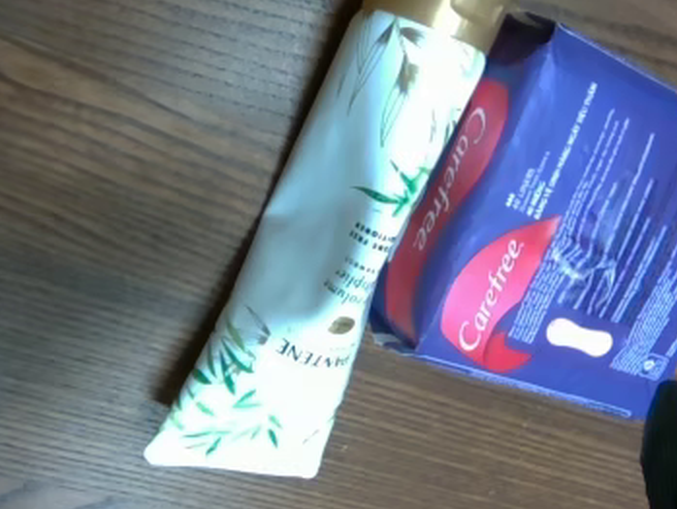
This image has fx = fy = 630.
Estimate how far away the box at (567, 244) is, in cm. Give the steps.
Real span ≈ 11.8 cm
Opposite edges: (500, 382), (651, 76)
Span in pixels = √((651 - 500)² + (382 - 76)²) = 341 px
Distance from the camera = focal length × real span / span in pixels = 630 × 11.8 / 341 = 21.8 cm
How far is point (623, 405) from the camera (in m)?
0.245
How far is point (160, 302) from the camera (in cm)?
24.6
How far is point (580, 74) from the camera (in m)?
0.203
